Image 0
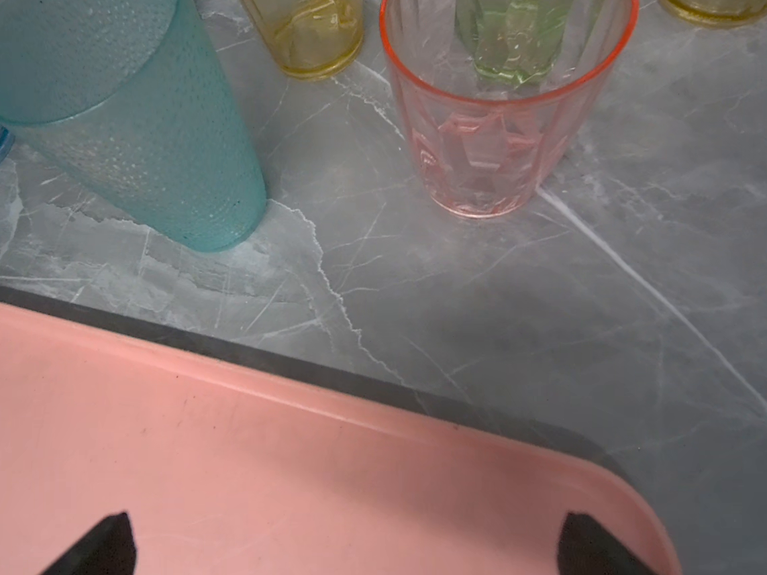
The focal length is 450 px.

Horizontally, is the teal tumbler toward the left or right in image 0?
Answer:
Left.
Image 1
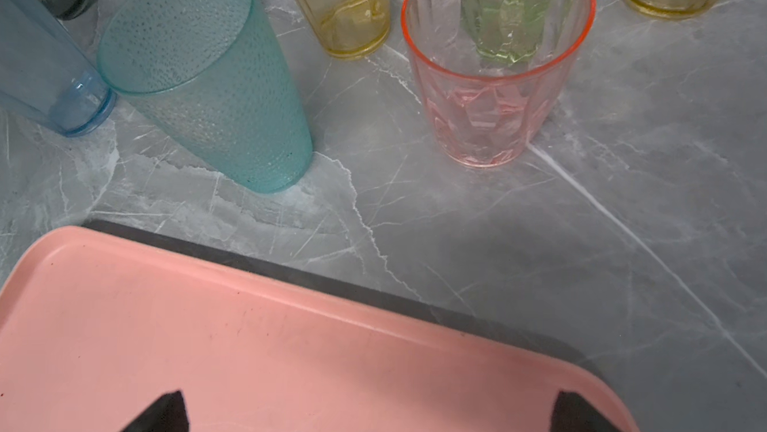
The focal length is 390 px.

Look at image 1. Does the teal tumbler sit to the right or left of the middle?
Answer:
Left.
